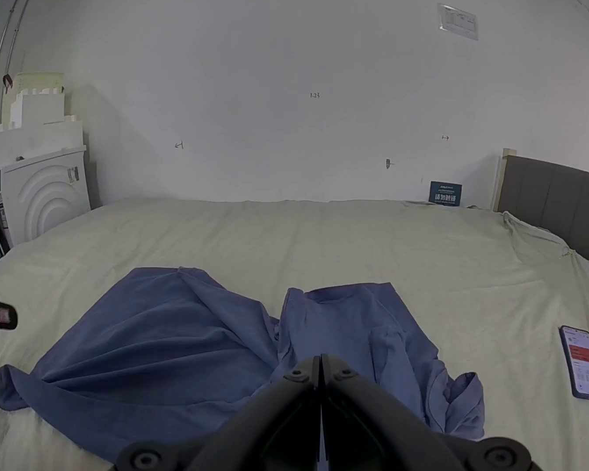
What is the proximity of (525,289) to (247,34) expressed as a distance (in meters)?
1.340

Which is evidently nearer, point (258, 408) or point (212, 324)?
point (258, 408)

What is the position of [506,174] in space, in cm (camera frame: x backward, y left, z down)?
(-86.0, -97.1, -30.4)

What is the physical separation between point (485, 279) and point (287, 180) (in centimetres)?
88.2

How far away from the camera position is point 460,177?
1.011 metres

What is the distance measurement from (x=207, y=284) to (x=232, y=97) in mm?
938

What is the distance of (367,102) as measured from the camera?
0.953 metres

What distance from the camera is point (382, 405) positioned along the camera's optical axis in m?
0.057

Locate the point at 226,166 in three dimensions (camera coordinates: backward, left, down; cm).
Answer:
(-110.9, 31.5, -31.9)

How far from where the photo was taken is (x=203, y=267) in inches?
19.04

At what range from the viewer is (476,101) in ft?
2.847

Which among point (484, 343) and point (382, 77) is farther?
point (382, 77)

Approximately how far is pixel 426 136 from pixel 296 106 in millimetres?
597

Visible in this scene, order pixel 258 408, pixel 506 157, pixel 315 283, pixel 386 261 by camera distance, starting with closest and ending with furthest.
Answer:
pixel 258 408 < pixel 315 283 < pixel 386 261 < pixel 506 157

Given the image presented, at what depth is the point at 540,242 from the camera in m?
0.544

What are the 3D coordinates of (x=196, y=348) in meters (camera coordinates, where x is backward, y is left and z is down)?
(-0.276, 0.125, 0.136)

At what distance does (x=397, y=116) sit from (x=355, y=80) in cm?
24.0

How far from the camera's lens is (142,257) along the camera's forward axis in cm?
53.0

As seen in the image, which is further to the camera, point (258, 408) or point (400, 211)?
point (400, 211)

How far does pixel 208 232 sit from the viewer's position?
0.681 metres

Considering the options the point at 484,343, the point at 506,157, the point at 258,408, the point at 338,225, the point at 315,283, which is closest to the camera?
the point at 258,408

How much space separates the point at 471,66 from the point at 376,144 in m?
0.653

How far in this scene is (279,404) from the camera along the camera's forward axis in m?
0.064
